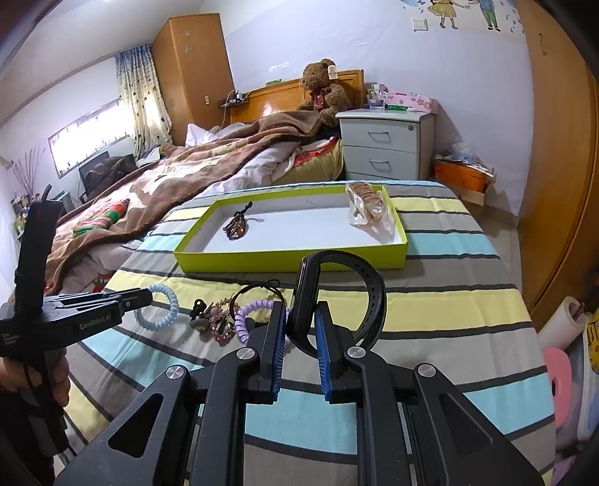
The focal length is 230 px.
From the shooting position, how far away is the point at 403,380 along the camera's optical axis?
0.064m

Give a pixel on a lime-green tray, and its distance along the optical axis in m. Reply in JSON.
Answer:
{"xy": [292, 260], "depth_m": 0.238}

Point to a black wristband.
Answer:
(359, 283)

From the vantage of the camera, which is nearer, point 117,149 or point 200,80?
point 200,80

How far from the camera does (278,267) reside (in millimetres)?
248

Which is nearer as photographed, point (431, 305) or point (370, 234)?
point (431, 305)

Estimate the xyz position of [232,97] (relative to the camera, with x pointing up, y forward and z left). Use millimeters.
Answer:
(1456, 1769, 619)

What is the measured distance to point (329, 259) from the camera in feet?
0.435

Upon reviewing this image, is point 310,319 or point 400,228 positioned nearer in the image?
point 310,319

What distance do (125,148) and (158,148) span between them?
0.426 meters

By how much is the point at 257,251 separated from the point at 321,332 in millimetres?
158

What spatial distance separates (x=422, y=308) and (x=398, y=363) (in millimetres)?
60

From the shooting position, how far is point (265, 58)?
1446 mm

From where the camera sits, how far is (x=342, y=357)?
76mm

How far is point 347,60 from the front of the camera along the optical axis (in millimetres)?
1090

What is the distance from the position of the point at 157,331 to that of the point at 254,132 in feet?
4.361

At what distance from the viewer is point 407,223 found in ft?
0.957

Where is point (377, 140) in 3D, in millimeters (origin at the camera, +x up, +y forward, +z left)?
(490, 892, -352)

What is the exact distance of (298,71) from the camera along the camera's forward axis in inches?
53.58
